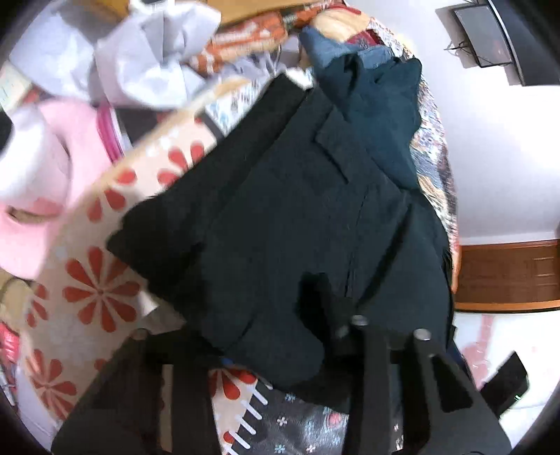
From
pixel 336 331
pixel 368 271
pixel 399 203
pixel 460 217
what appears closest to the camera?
pixel 336 331

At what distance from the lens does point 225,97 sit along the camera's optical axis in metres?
0.12

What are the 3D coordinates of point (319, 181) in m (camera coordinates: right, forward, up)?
(0.024, 0.134, 0.028)

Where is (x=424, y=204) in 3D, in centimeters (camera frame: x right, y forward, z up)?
(18.6, 23.4, 2.7)

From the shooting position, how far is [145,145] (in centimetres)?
9.3

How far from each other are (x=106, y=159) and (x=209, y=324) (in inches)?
6.56

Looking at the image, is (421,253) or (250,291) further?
(421,253)

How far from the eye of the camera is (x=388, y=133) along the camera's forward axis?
283 millimetres

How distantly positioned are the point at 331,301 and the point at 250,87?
0.490 feet

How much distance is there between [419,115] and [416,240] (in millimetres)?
414

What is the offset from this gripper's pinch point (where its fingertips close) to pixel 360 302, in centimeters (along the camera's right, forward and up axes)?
(5.4, 0.2, -1.7)

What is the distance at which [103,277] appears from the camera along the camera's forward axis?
0.243 ft

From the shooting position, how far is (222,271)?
90mm

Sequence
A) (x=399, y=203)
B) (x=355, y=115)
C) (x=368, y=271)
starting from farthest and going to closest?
(x=355, y=115), (x=399, y=203), (x=368, y=271)

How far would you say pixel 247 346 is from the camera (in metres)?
0.08

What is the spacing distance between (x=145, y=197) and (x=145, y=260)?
0.110ft

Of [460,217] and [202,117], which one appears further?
[460,217]

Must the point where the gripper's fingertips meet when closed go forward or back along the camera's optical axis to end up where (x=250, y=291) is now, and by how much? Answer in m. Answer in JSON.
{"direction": "back", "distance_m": 0.036}

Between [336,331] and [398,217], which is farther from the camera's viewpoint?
[398,217]

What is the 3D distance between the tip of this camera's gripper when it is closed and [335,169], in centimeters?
8.4

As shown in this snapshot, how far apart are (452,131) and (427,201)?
150.4 cm

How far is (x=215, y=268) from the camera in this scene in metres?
0.09

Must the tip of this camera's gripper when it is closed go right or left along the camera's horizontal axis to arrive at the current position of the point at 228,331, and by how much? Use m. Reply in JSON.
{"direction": "left", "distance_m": 0.021}

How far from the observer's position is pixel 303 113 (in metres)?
0.13

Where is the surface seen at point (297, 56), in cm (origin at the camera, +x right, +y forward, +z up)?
(2.2, 22.9, 23.3)

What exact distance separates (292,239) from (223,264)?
1.66 inches

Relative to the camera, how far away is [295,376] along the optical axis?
0.271 feet
